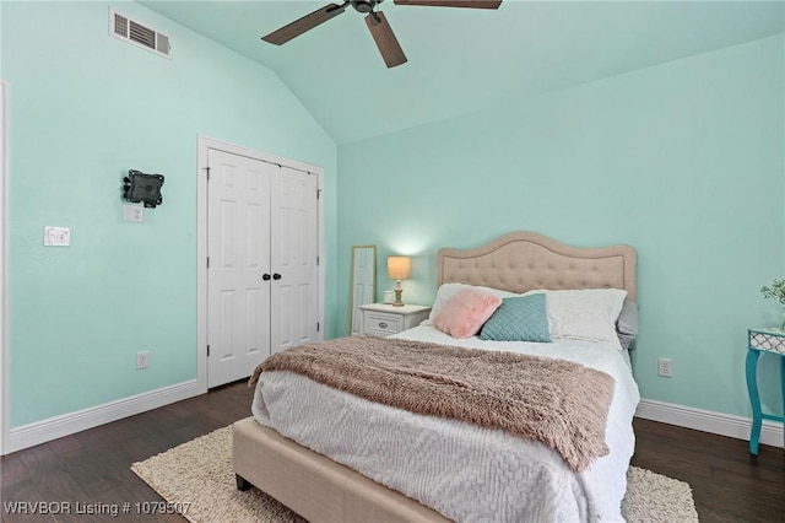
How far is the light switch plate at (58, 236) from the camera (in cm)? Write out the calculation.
Endpoints: (43, 236), (70, 236)
Physical size ≈ 17.4 cm
Size in pixels = 70 − 43 = 27 px
Focal length ≈ 380 px
Depth = focal length × physical size / size in pixels = 380 × 17.4 / 27 = 244.9 cm
